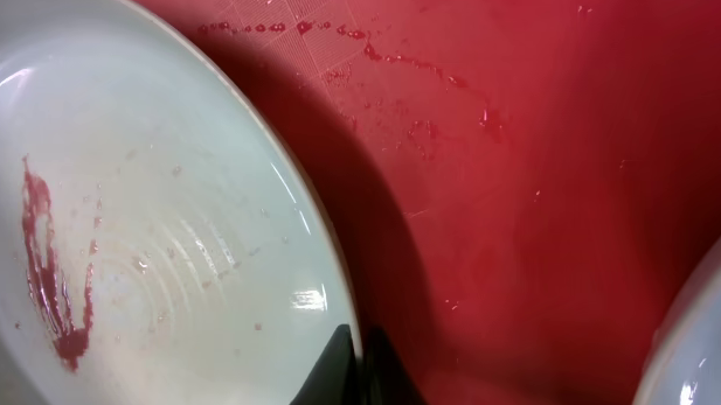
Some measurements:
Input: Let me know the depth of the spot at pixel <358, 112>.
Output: roughly 0.087 m
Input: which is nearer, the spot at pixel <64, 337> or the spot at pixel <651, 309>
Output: the spot at pixel <651, 309>
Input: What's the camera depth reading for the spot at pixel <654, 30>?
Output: roughly 0.068 m
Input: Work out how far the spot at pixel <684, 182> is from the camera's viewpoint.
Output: roughly 0.072 m
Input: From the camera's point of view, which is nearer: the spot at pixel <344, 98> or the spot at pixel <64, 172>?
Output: the spot at pixel <344, 98>
